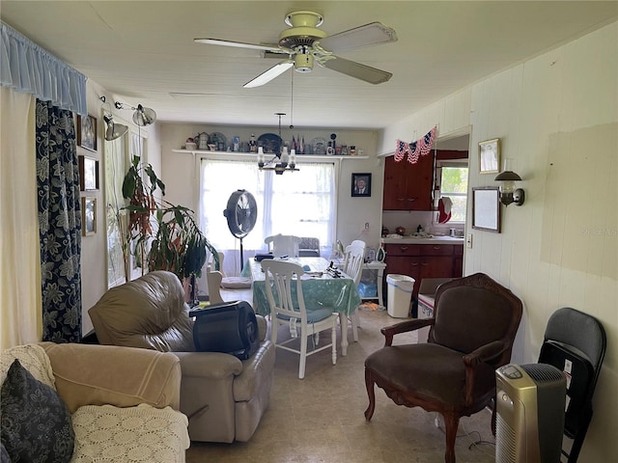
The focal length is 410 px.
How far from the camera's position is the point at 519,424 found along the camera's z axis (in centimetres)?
177

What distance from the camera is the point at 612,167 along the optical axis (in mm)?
1937

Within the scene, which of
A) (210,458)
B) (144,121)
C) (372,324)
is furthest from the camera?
(372,324)

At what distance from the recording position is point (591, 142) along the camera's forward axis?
6.74 ft

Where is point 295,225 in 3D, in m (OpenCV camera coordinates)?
(-0.18, -0.09, 5.77)

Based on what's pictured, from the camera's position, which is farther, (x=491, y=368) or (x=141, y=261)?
(x=141, y=261)

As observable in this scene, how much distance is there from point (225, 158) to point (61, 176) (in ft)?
10.4

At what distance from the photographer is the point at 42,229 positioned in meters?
2.39

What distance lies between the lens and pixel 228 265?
5613 millimetres

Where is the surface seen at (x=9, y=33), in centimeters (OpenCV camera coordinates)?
(-148, -98, 204)

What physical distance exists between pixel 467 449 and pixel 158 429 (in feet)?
5.74

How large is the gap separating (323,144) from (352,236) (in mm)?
1347

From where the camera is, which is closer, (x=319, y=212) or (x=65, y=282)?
(x=65, y=282)

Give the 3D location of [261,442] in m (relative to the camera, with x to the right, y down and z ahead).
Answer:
(-0.28, 1.25, 2.43)

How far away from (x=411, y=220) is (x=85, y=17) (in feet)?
15.9

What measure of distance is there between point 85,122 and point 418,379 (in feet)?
9.56

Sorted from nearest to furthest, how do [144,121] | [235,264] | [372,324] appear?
[144,121] → [372,324] → [235,264]

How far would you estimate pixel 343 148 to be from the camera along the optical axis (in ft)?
18.4

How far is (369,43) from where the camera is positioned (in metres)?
1.70

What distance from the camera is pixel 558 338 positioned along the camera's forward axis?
7.04 feet

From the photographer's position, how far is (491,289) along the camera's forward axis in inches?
103

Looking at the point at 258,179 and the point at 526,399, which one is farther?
the point at 258,179

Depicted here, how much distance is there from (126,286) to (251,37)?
1557mm
